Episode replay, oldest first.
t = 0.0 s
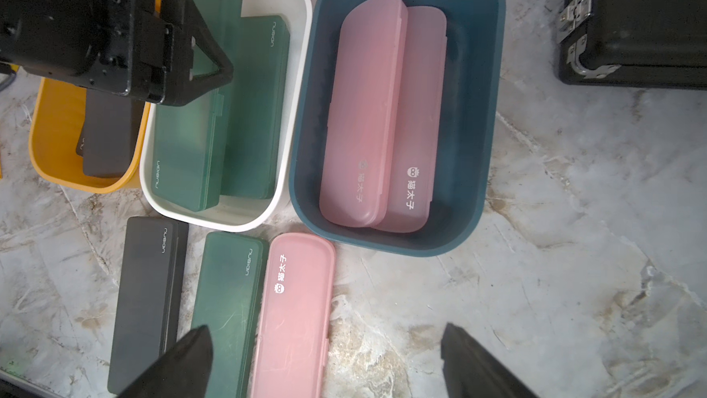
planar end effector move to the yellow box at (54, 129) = 34.4 centimetres left, then 0.1 centimetres up.
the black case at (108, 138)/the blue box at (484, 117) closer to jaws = The blue box.
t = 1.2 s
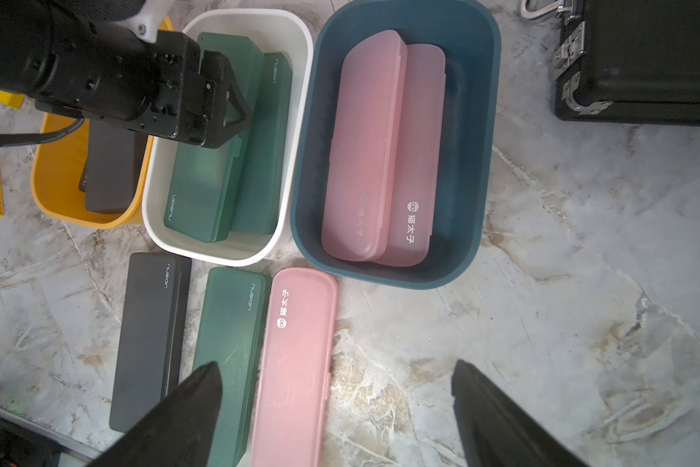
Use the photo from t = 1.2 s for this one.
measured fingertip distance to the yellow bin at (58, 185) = 43.6 centimetres.
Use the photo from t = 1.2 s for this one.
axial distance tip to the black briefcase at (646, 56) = 17.7 centimetres.
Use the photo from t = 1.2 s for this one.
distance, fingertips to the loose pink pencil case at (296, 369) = 21.8 centimetres.
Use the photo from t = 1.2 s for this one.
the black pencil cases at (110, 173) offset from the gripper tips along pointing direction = 24.1 centimetres.
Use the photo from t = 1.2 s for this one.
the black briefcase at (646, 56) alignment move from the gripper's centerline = 23.4 centimetres right, then 10.3 centimetres up.
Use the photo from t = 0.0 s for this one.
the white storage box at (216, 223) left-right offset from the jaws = 11.0 centimetres left.
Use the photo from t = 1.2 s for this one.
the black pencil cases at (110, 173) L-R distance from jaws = 26.7 centimetres left.
